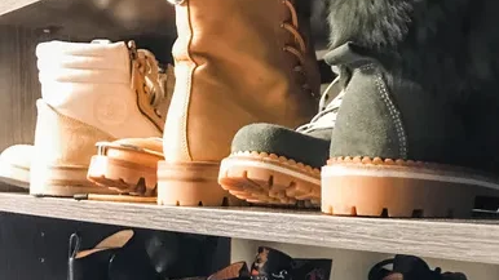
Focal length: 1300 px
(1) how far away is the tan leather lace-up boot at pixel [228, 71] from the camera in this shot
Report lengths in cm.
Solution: 110.0 centimetres.
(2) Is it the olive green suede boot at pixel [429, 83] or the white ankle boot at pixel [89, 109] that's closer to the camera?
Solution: The olive green suede boot.
